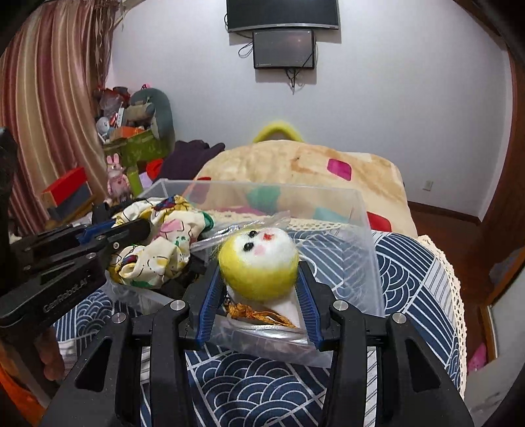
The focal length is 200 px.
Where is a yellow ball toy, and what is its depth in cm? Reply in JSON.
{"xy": [258, 261], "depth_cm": 10.3}
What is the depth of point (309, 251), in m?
0.228
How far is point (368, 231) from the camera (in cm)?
14.4
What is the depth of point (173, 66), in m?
1.202
